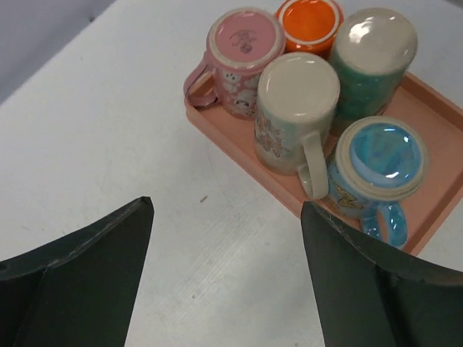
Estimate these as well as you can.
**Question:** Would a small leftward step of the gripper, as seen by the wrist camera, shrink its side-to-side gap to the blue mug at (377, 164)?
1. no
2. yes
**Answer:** 1

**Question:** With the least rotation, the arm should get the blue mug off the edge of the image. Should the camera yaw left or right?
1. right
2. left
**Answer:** 2

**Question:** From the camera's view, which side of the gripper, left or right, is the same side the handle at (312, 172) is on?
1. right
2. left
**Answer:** 1

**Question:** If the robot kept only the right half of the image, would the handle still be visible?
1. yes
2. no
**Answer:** 1

